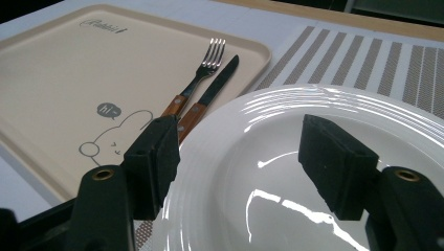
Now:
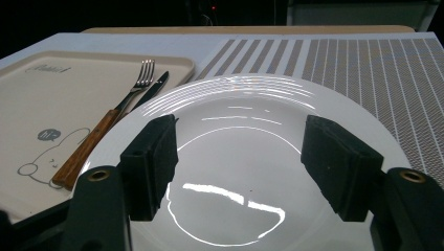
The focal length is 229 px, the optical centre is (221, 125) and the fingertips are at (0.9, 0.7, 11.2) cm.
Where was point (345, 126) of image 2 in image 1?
out of view
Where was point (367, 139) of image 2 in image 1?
out of view
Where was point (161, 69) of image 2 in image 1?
[229, 51]
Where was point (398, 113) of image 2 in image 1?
out of view
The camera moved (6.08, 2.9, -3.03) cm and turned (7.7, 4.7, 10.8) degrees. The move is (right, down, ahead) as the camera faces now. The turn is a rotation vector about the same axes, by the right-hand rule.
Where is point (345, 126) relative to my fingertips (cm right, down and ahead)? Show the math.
In image 1: out of view, so can't triangulate
Depth ≈ 16.4 cm
Right of the camera = (x − centre x) × depth / focal length = (345 − 221) × 16.4 / 229 = 8.9 cm
Down from the camera = (y − centre y) × depth / focal length = (126 − 125) × 16.4 / 229 = 0.1 cm
From the fingertips = (right, down, depth) − fingertips = (8.9, 0.1, 16.4) − (0.9, 0.7, 11.2) = (8.0, -0.6, 5.2) cm
Between the fingers? no
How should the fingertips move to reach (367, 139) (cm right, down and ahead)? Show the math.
In image 1: out of view, so can't triangulate
Depth ≈ 15.0 cm
Right of the camera = (x − centre x) × depth / focal length = (367 − 221) × 15.0 / 229 = 9.6 cm
Down from the camera = (y − centre y) × depth / focal length = (139 − 125) × 15.0 / 229 = 0.9 cm
From the fingertips = (right, down, depth) − fingertips = (9.6, 0.9, 15.0) − (0.9, 0.7, 11.2) = (8.7, 0.2, 3.8) cm
Between the fingers? no
